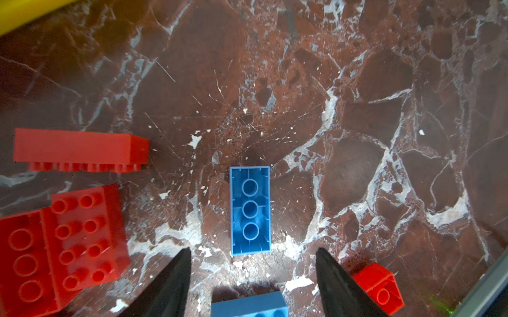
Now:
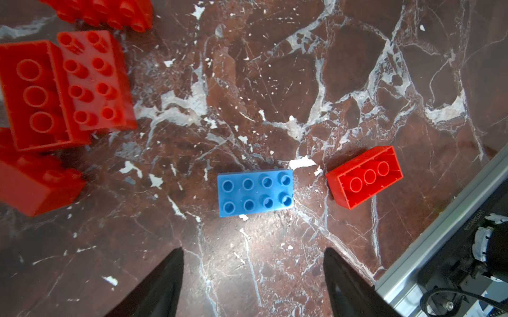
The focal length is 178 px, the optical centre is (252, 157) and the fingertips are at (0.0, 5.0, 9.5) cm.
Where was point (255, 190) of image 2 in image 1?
out of view
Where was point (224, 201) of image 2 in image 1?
out of view
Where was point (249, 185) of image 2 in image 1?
out of view
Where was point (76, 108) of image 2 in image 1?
[65, 274]
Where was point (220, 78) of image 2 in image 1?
[215, 205]
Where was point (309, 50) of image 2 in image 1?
[306, 167]
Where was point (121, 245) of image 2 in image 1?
out of view
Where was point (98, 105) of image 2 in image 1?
[88, 267]
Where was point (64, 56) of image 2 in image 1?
[56, 222]
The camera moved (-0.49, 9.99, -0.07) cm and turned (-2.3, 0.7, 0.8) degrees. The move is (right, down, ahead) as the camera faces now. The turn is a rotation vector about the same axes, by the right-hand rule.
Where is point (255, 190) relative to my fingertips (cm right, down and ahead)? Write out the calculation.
In image 1: out of view, so can't triangulate
Estimated depth ≈ 14.7 cm
Right of the camera = (x - centre x) × depth / focal length = (255 - 252) × 14.7 / 178 = 0.2 cm
Down from the camera = (y - centre y) × depth / focal length = (190 - 157) × 14.7 / 178 = 2.7 cm
Offset = (right, down, depth) - fingertips = (0.2, 2.7, 14.7) - (0.0, 5.0, 9.5) = (0.2, -2.3, 5.2) cm
Between the fingers? no
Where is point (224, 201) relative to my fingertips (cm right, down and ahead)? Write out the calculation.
In image 1: out of view, so can't triangulate
Estimated depth ≈ 14.1 cm
Right of the camera ≈ -2.2 cm
Down from the camera ≈ 3.3 cm
Offset = (right, down, depth) - fingertips = (-2.2, 3.3, 14.1) - (0.0, 5.0, 9.5) = (-2.2, -1.7, 4.6) cm
Between the fingers? no
